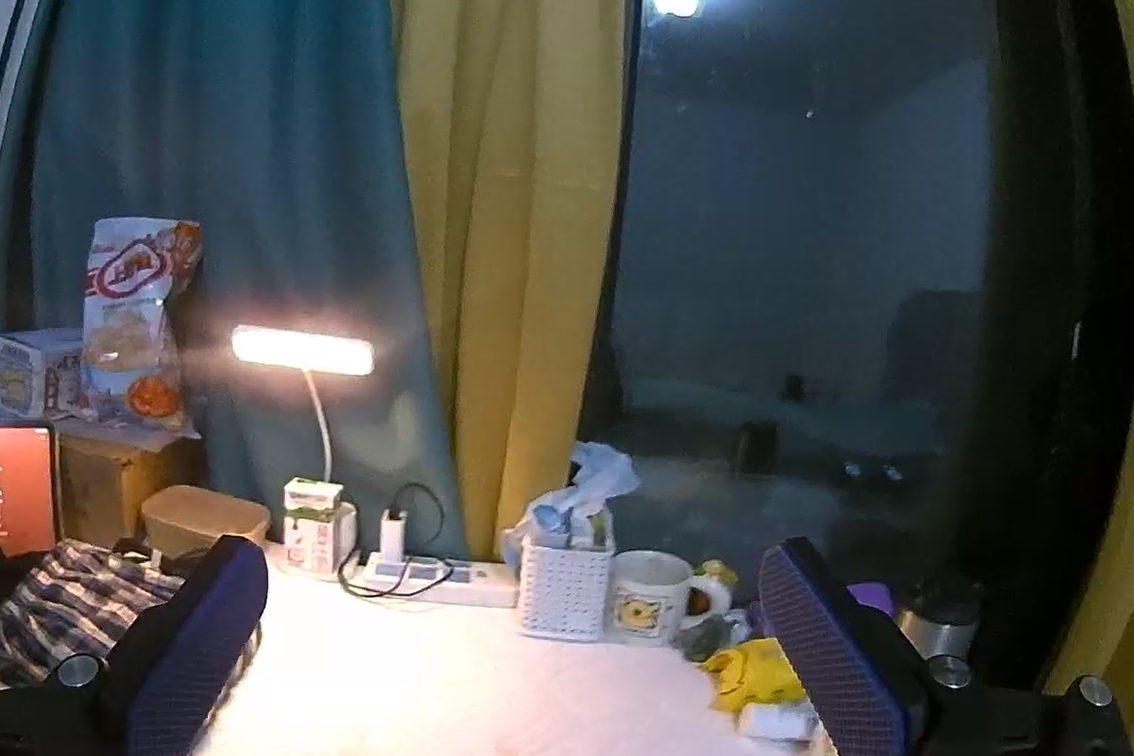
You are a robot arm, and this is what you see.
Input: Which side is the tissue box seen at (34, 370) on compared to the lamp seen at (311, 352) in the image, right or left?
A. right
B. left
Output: B
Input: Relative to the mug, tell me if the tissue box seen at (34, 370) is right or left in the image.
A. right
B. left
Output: B
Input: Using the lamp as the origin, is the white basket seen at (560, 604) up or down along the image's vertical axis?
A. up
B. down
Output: B
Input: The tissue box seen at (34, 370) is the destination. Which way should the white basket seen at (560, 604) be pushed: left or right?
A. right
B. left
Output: B
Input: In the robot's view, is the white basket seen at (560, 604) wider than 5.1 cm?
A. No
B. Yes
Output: B
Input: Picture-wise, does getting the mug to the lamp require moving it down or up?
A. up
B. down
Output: A
